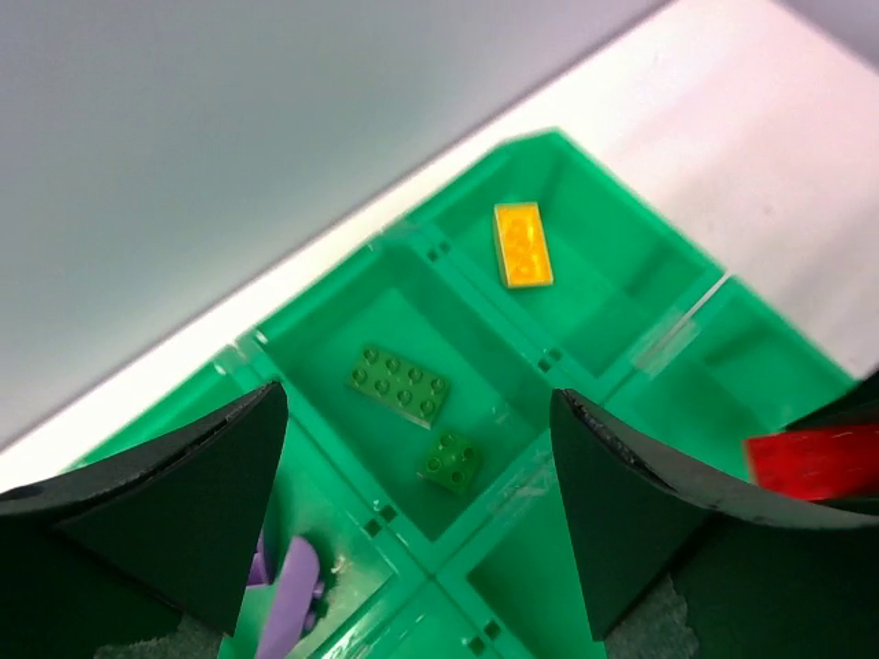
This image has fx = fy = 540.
Q: Would you agree or disagree that, from the camera's view, the yellow brick at [523, 254] is not on the gripper's right?
A: Disagree
Q: Which is nearer the right edge of the frame, the yellow brick at [523, 254] or the green brick at [389, 378]?
A: The yellow brick
